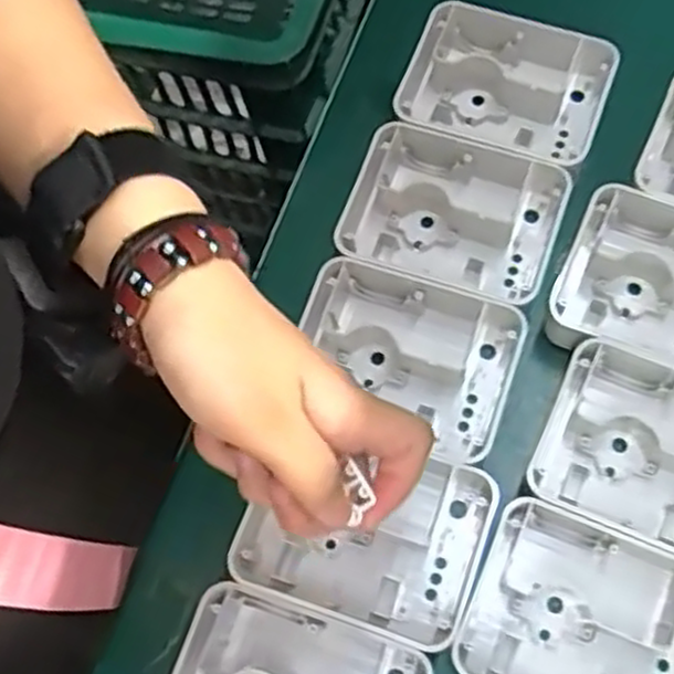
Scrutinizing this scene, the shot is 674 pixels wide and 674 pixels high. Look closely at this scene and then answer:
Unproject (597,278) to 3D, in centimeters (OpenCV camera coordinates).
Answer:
(16.2, -3.6, 49.1)

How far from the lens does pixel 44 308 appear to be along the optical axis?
297 mm

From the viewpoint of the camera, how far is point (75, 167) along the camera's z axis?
26.8cm

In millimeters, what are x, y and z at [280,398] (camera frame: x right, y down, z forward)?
(-17, 19, 254)

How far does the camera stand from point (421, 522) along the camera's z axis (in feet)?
1.50

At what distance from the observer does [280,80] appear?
55.2cm

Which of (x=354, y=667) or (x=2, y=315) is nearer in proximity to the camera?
(x=2, y=315)

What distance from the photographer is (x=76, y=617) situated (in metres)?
0.39

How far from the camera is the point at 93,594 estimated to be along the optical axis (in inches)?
15.67

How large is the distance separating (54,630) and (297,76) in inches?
14.58

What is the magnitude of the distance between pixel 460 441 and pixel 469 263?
0.11 metres

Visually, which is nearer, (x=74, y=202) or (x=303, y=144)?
(x=74, y=202)

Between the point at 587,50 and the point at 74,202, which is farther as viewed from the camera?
the point at 587,50

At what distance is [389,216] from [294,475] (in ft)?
0.97

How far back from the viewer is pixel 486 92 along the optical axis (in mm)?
541

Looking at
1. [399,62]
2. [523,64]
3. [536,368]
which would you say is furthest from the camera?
[399,62]

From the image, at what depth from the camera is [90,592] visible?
394 millimetres

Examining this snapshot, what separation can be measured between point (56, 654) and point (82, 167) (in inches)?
9.35

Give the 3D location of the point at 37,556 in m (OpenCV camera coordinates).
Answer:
(-0.127, 0.094, 0.352)

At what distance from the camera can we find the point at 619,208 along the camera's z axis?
47.7 cm

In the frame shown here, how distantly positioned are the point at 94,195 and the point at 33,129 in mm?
44

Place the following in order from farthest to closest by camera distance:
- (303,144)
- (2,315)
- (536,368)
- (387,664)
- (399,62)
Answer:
(399,62) > (303,144) > (536,368) > (387,664) > (2,315)

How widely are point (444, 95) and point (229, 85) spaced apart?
149 millimetres
